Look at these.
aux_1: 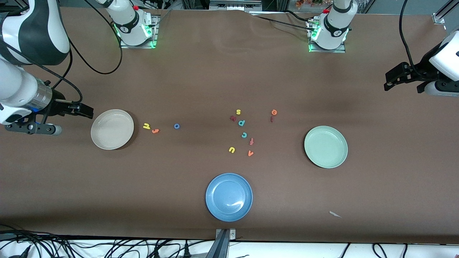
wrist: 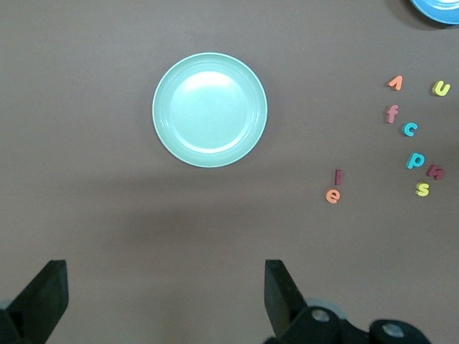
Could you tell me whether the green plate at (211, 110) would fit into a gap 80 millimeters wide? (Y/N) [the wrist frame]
N.
